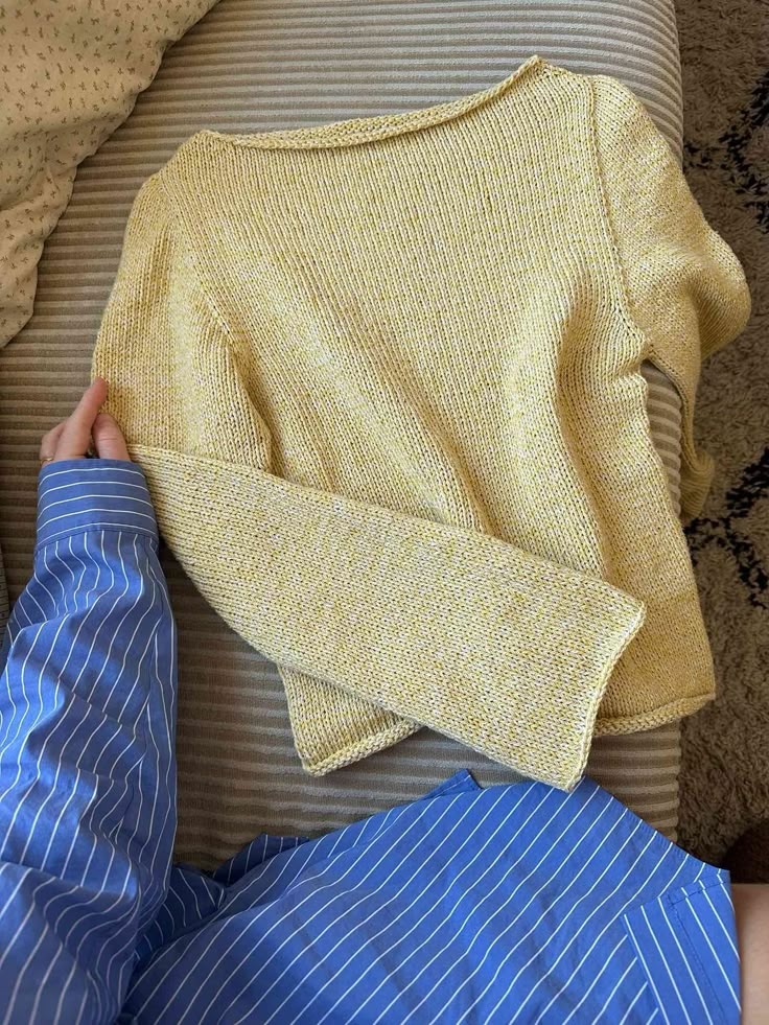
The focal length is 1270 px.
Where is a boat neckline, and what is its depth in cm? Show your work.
Location: (375, 122)
Edges: (193, 138), (560, 69)
Size in the image = √((560 − 193)² + (138 − 69)²) = 373 px
Actual size ≈ 27.8 cm
Distance from the camera = focal length × actual size ÷ size in the image = 1270 × 27.8 ÷ 373 = 94.7 cm
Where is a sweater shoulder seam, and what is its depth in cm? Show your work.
Location: (610, 224)
Edges: (585, 75), (642, 359)
Size in the image = √((642 − 585)² + (359 − 75)²) = 290 px
Actual size ≈ 20.4 cm
Distance from the camera = focal length × actual size ÷ size in the image = 1270 × 20.4 ÷ 290 = 89.3 cm
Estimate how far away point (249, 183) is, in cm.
94.3
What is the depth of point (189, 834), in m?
0.873
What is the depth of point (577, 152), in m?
0.913
